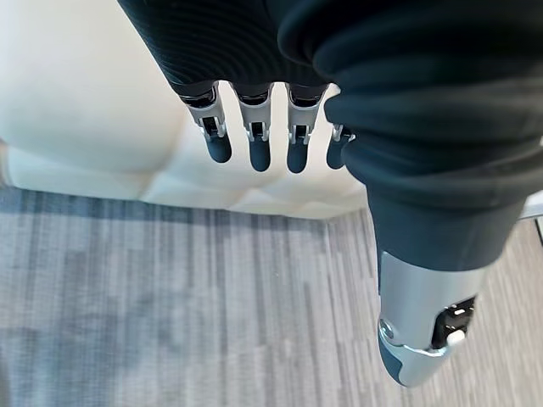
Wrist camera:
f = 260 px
the spot at pixel 515,200 z-depth: 0.048 m
nearer the camera, the spot at pixel 255,241 or the spot at pixel 59,266: The spot at pixel 59,266
farthest of the spot at pixel 393,151 and the spot at pixel 261,317: The spot at pixel 261,317
distance camera to the spot at pixel 238,218: 0.763 m
range to the spot at pixel 439,380: 1.221 m
